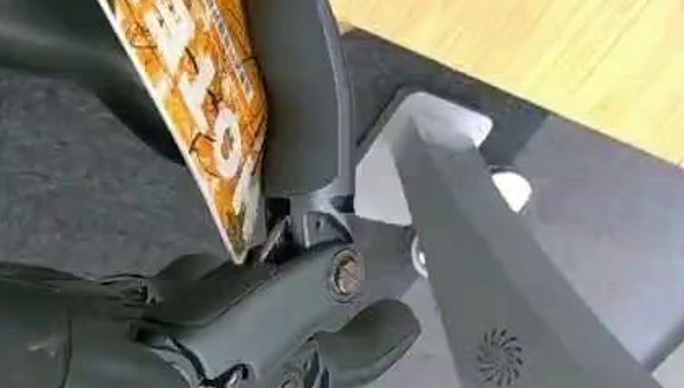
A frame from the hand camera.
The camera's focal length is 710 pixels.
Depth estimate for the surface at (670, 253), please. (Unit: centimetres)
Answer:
255.4 cm
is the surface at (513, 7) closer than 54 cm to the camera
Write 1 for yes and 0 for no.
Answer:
1
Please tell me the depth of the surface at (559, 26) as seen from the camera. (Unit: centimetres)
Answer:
37.8 cm
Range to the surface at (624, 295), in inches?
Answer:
102.7 in
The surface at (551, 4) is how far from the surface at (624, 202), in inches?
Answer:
77.0 in
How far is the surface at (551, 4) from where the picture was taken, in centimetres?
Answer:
36.4 cm
